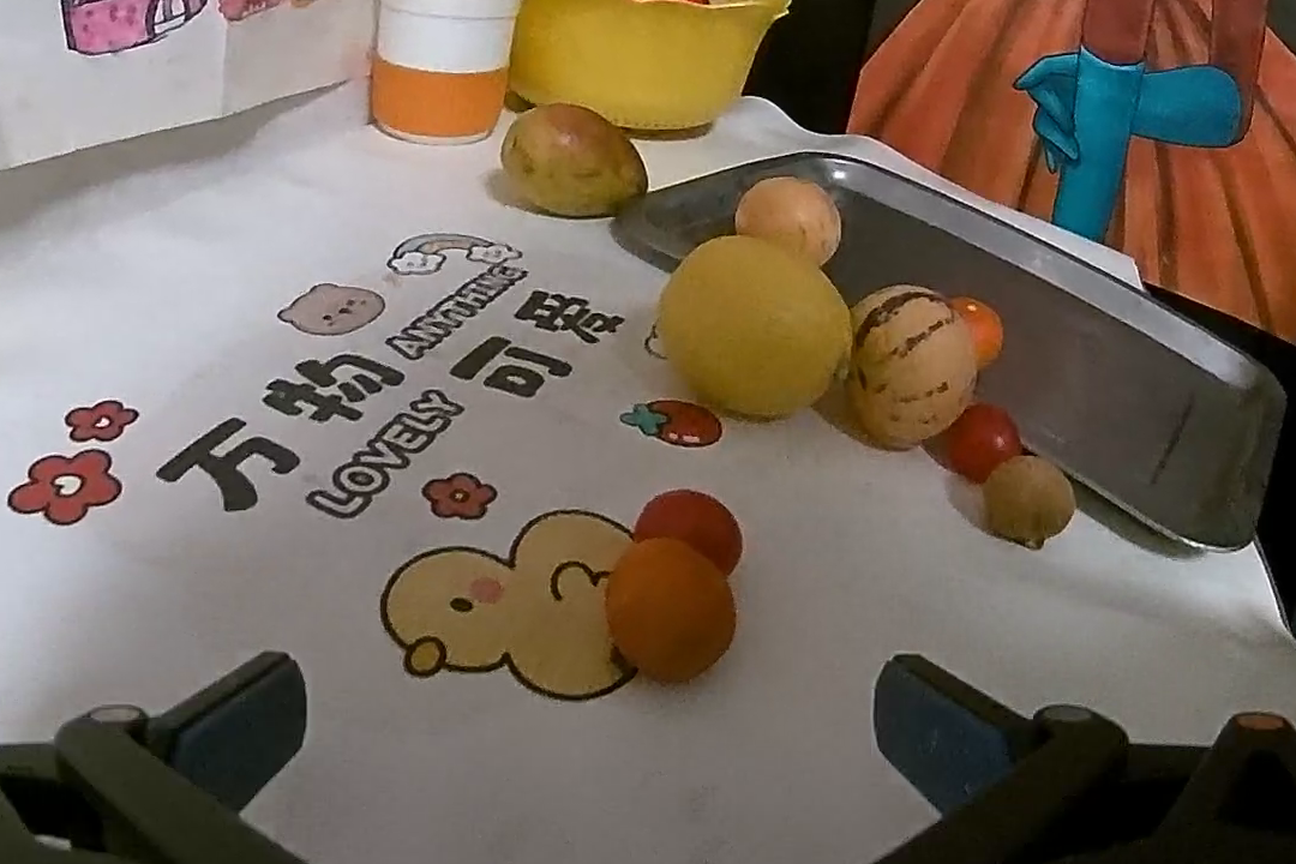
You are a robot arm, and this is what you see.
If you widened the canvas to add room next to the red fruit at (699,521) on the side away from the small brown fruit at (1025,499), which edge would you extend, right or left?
left

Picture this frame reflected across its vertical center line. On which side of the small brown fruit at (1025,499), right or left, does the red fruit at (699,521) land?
right

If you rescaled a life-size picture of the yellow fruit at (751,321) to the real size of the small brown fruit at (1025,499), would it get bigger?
no

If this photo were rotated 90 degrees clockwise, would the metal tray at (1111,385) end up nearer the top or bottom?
bottom

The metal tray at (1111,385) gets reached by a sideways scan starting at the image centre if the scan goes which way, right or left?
right

